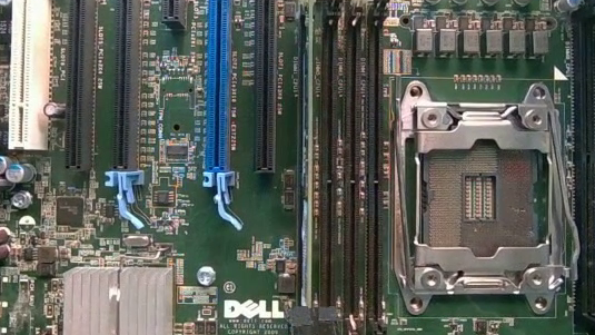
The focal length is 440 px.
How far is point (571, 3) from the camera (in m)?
0.19
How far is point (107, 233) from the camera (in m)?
0.20
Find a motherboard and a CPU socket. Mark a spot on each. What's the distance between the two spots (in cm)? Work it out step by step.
Motherboard: at (255, 104), depth ≈ 19.4 cm
CPU socket: at (483, 217), depth ≈ 19.4 cm
Difference in the image plane ≈ 11.3 cm
Depth difference = 19.4 - 19.4 = 0.0 cm
Total distance = sqrt(difference in the image plane^2 + depth difference^2) = sqrt(11.3^2 + 0.0^2) = 11.3 cm
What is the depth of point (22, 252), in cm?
19.4
